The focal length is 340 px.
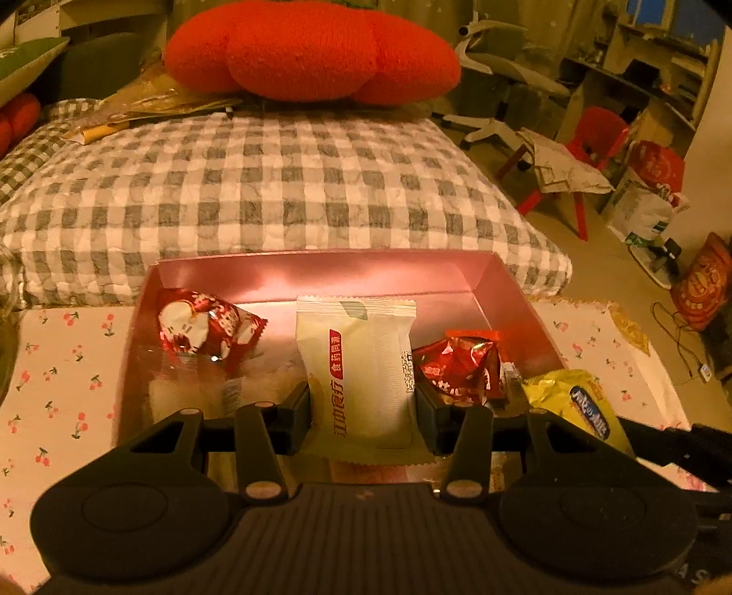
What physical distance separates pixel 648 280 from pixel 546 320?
1.303m

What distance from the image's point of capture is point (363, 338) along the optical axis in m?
0.162

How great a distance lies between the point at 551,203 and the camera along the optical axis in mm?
1253

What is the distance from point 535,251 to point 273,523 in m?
0.313

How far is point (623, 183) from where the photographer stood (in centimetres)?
113.8

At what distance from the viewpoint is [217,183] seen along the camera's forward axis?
0.226m

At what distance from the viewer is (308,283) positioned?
0.788ft

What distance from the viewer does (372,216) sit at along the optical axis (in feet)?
0.809

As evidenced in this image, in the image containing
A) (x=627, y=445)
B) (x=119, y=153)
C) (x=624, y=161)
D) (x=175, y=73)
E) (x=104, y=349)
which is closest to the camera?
(x=627, y=445)

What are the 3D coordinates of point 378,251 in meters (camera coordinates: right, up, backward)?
(0.011, 0.041, -0.234)

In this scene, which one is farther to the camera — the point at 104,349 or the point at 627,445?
the point at 104,349

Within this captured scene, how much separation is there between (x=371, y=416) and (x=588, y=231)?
1.451 m

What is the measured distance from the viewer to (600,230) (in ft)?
4.035

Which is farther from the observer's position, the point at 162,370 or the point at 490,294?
the point at 490,294

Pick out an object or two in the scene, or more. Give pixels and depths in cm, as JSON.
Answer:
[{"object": "grey checked cushion", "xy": [274, 183], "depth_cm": 23.4}, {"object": "red-and-white candy bag", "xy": [201, 327], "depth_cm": 18.2}, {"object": "white snack packet", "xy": [359, 371], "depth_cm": 15.2}, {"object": "red wrapped snack", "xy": [460, 366], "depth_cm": 18.4}, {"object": "big red pillow", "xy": [311, 51], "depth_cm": 23.2}, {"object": "open pink box", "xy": [320, 270], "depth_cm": 23.6}]

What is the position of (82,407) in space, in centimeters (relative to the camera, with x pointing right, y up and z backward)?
(-18.7, -6.4, -16.2)

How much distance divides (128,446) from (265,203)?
0.198 meters

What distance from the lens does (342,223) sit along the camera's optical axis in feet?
0.792
